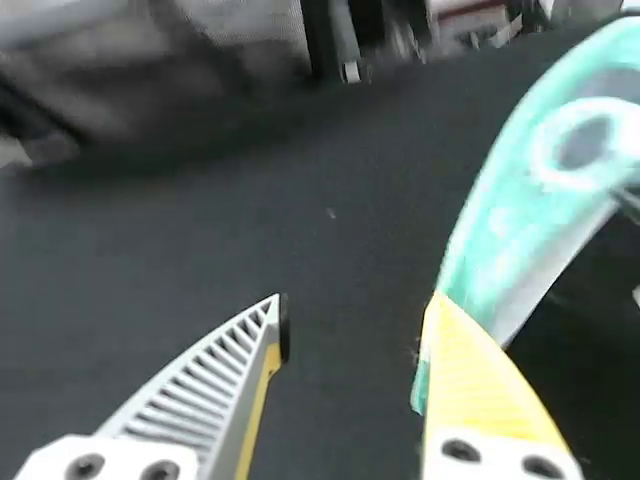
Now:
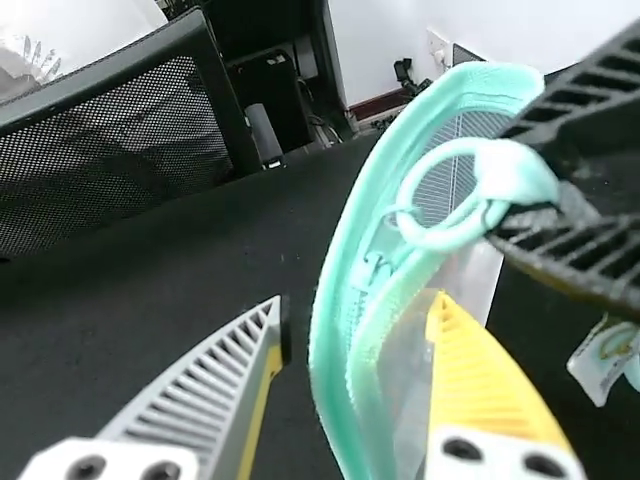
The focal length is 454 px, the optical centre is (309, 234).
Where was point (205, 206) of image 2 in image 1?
[287, 106]
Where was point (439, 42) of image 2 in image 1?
out of view
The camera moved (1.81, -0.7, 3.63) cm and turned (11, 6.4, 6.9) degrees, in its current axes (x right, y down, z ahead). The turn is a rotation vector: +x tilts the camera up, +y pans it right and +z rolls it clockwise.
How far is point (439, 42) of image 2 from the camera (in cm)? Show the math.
In image 1: out of view, so can't triangulate
Depth ≈ 155.1 cm
